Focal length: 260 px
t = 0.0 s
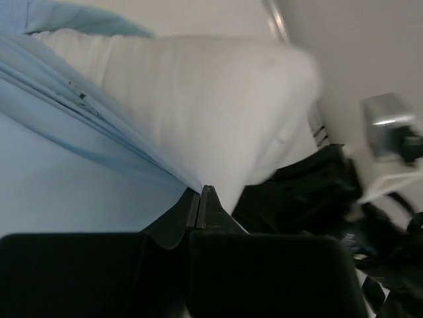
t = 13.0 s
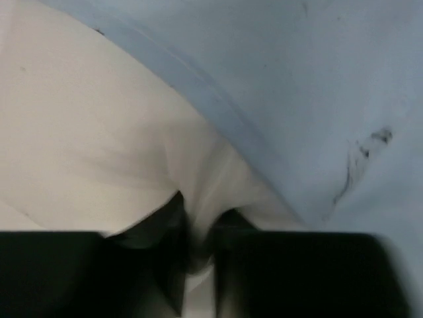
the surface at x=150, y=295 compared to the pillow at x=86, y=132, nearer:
the surface at x=150, y=295
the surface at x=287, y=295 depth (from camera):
0.030 m
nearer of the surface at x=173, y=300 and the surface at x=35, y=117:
the surface at x=173, y=300
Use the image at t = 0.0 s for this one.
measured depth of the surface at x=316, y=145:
0.663 m
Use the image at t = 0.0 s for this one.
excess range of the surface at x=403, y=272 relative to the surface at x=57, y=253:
0.166 m
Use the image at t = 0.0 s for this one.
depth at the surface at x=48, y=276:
0.031 m
